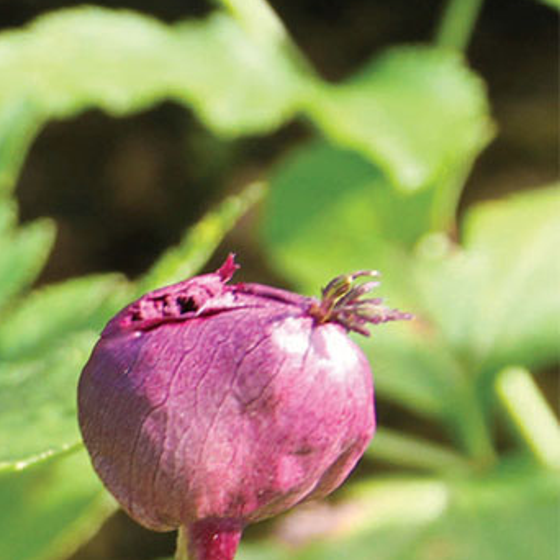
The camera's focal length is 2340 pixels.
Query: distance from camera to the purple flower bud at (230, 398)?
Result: 11.5 inches
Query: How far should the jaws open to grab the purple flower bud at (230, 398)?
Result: 1.7 inches
